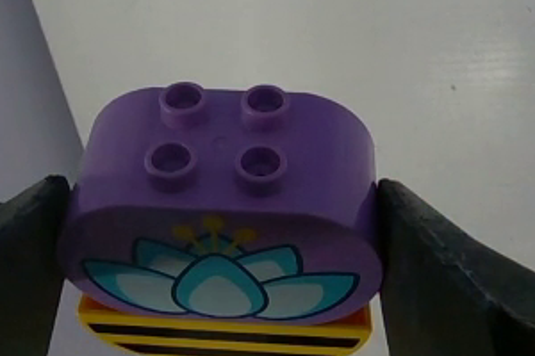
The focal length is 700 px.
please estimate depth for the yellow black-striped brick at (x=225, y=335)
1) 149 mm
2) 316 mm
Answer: 1)
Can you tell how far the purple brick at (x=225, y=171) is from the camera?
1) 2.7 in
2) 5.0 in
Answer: 2)
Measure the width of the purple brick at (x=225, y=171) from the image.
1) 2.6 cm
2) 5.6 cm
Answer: 2)
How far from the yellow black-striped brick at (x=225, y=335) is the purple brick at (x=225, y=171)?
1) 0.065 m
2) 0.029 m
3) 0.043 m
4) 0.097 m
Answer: 3)
